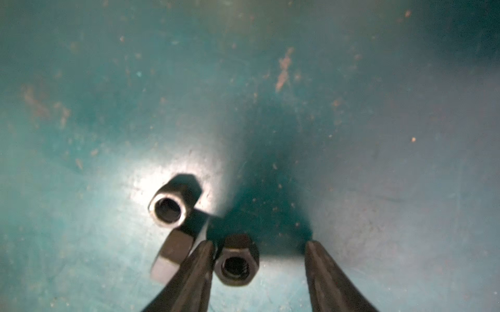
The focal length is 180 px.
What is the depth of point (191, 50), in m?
0.078
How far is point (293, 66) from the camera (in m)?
0.079
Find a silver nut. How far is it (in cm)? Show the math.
Pixel: (177, 245)
Edges: (159, 250), (181, 263)
Size in pixels = √((181 − 159)² + (263 − 250)²) = 26 px
Actual size ≈ 1.1 cm
Distance = focal length × actual size ÷ size in pixels = 180 × 1.1 ÷ 26 = 7.6 cm
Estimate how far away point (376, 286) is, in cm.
10.0
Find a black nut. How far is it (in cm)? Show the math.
Pixel: (237, 262)
Edges: (219, 252), (258, 268)
Size in pixels = √((258 − 219)² + (268 − 252)²) = 42 px
Actual size ≈ 2.1 cm
Distance = focal length × actual size ÷ size in pixels = 180 × 2.1 ÷ 42 = 9.0 cm
